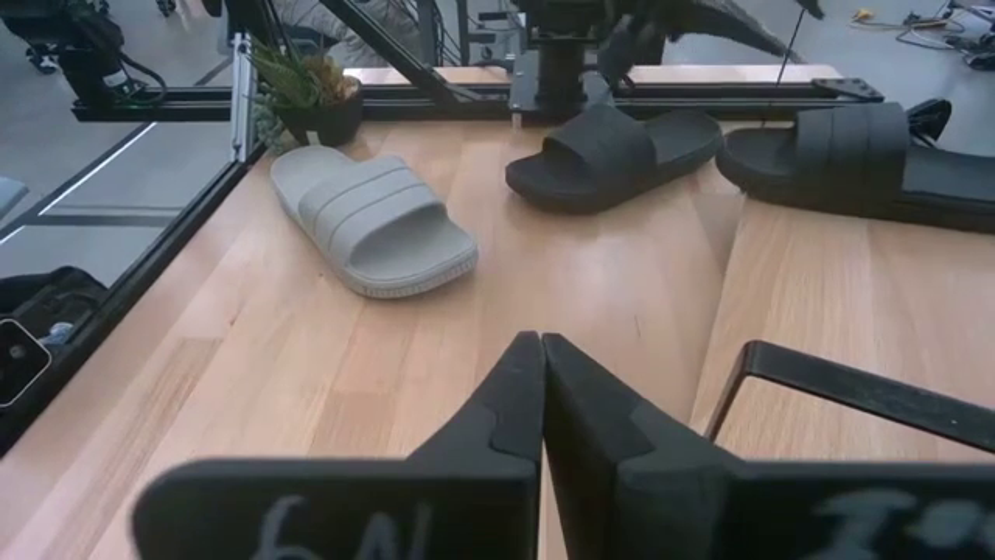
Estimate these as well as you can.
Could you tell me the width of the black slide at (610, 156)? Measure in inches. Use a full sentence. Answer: A grasp on the black slide at (610, 156) requires a jaw opening of about 3.8 inches.
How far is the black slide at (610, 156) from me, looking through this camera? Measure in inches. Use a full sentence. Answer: The camera depth at the black slide at (610, 156) is 18.0 inches.
